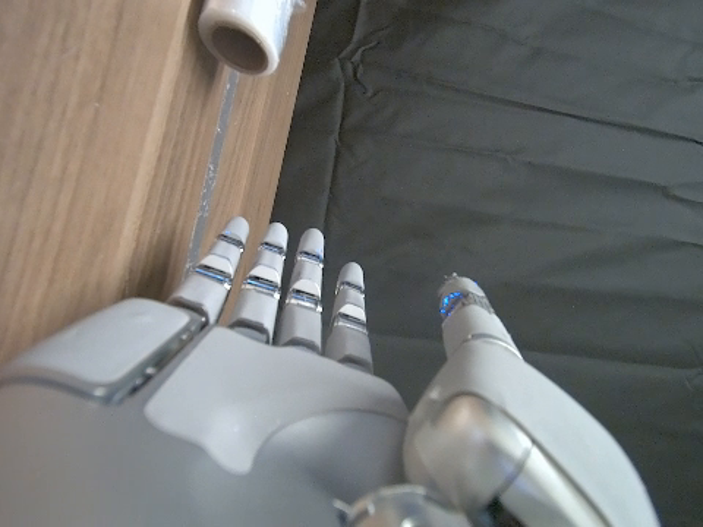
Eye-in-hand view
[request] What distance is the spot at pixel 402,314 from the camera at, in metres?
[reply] 0.522 metres
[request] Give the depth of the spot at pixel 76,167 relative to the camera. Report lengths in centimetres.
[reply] 11.4 centimetres
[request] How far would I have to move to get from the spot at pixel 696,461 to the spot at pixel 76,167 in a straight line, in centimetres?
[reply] 89.9 centimetres
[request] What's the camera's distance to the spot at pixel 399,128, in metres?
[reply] 0.532 metres
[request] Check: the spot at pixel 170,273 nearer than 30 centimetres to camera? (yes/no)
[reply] yes
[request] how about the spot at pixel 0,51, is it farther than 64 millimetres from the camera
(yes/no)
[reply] yes
